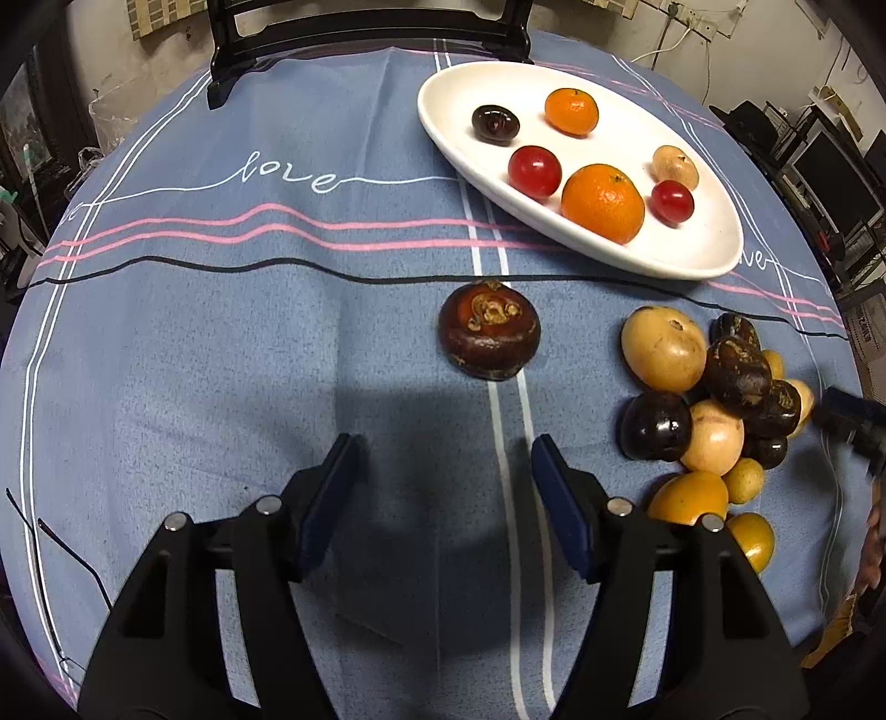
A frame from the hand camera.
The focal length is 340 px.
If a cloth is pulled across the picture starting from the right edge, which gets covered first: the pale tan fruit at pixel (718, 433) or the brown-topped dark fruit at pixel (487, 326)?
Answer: the pale tan fruit
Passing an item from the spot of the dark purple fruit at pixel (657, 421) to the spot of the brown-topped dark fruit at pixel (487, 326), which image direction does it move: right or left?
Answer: left
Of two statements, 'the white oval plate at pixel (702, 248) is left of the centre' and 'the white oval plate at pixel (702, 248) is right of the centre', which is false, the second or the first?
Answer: the first
